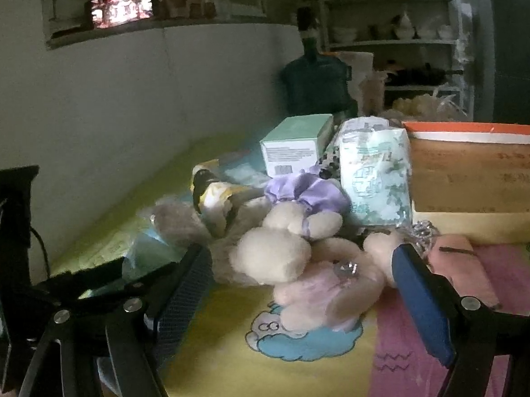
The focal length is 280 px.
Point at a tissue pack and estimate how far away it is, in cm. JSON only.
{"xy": [375, 180], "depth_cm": 20.0}
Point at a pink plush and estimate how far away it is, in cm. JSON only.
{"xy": [332, 292], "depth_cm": 15.5}
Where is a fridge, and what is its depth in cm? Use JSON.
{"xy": [516, 45], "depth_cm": 128.5}
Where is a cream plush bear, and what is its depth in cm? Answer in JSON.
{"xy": [278, 252], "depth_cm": 16.1}
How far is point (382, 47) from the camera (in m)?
1.92
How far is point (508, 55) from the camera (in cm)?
133.9
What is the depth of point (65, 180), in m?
0.25
